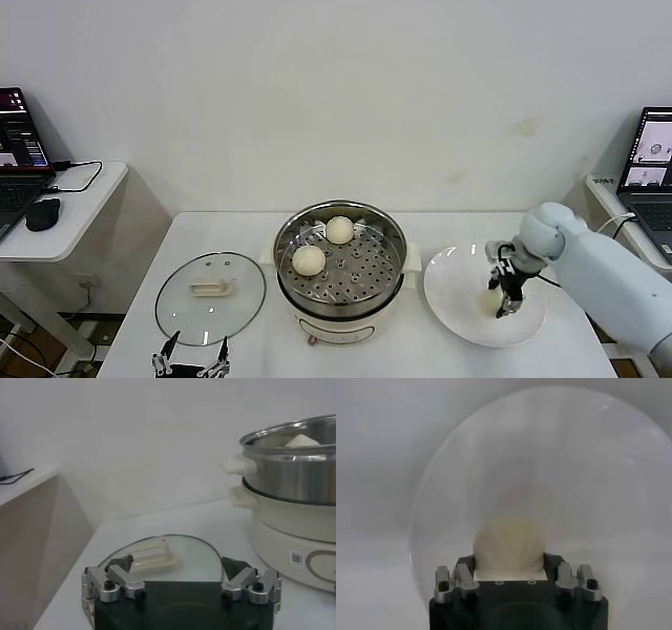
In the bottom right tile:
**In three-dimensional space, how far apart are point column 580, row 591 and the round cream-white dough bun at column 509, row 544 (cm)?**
8.8

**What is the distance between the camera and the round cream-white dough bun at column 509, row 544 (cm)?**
22.7

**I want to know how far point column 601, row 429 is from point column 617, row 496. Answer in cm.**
7.5

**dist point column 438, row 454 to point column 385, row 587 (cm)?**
15.4

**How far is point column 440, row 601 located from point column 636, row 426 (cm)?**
25.0

